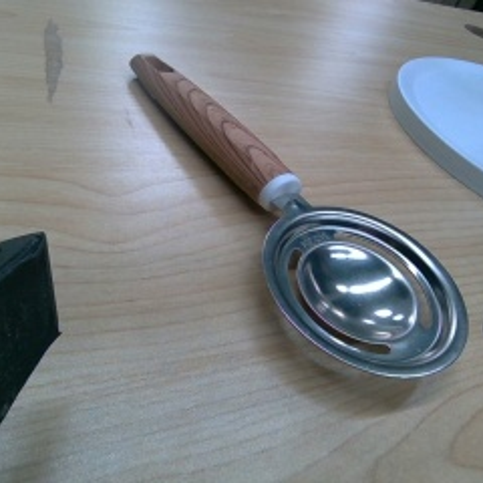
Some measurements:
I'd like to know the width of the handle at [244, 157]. 18 mm
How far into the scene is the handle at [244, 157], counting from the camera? 177 mm
